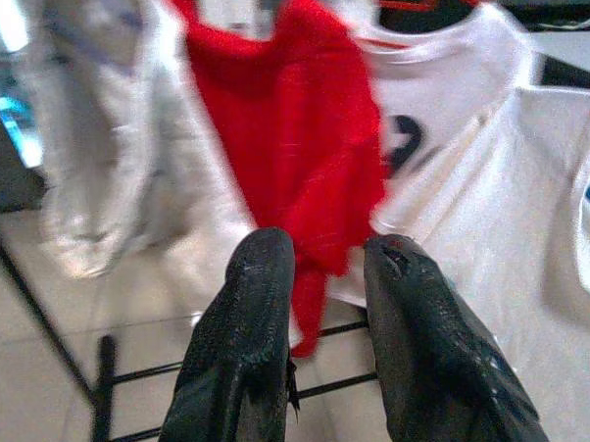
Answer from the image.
(1) Could you tell me how far apart the spot at (310, 132) and the spot at (167, 53) really are (mm)?
Solution: In the real scene, the spot at (310, 132) and the spot at (167, 53) are separated by 169 millimetres, point to point.
(2) I want to know how far the spot at (339, 122) is from the spot at (57, 233). (Unit: mm)
Solution: The vector from the spot at (339, 122) to the spot at (57, 233) has a length of 351 millimetres.
(3) what is distance of the spot at (310, 132) to the camera
(Unit: mm)
Solution: Looking through the camera, the spot at (310, 132) is about 441 millimetres away.
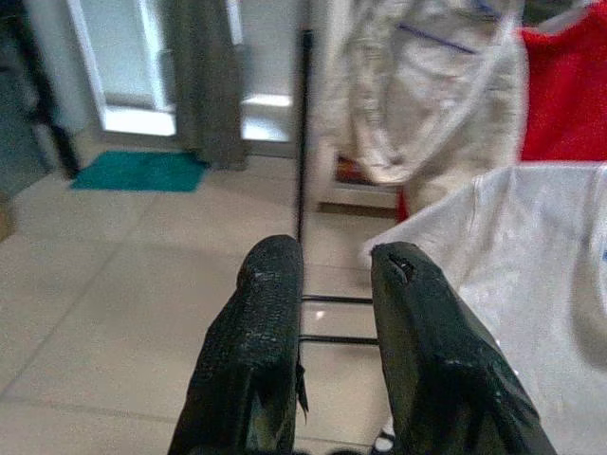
(4) Could you tell me how far apart the spot at (410, 63) and the spot at (68, 322) really are (mm)?
Solution: In the real scene, the spot at (410, 63) and the spot at (68, 322) are separated by 1021 millimetres, point to point.
(5) I want to know how far the spot at (305, 82) is from the spot at (58, 319). (Unit: mm)
Solution: The vector from the spot at (305, 82) to the spot at (58, 319) has a length of 887 millimetres.
(6) what is distance of the spot at (408, 127) to the camera
(Unit: mm)
Solution: Looking through the camera, the spot at (408, 127) is about 729 millimetres away.
